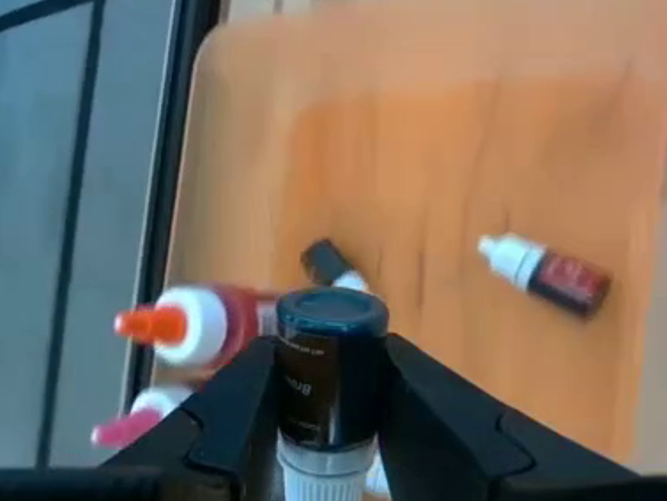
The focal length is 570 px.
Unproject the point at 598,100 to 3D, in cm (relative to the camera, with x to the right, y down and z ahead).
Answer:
(10.2, -5.8, 23.3)

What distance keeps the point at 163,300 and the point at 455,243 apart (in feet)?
0.41

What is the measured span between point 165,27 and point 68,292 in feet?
2.82

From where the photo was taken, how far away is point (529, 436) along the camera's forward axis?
2.66 inches

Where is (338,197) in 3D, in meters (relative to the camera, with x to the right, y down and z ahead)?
(0.002, -0.026, 0.287)

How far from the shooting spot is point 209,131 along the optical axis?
0.871ft

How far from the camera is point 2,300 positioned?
1.92m

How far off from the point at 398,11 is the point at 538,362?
17.5cm

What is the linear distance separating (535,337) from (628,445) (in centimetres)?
4.8

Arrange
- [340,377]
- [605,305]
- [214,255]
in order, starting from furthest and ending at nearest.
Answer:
[214,255]
[605,305]
[340,377]

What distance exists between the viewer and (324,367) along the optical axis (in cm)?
9.0

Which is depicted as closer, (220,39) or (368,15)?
(220,39)

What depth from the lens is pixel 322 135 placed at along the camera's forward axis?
29.7cm

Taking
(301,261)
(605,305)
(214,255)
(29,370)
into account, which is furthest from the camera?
(29,370)

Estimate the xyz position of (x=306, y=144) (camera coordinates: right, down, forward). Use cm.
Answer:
(-1.5, -5.5, 30.1)

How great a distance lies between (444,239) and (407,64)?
0.09 metres

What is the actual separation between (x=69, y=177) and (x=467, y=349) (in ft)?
5.95

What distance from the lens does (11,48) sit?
208.1cm

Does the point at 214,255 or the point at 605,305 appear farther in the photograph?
the point at 214,255

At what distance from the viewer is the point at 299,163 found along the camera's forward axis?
0.992ft

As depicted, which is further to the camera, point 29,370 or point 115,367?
point 29,370

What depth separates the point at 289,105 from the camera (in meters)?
0.31

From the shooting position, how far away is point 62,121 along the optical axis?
1.84 m
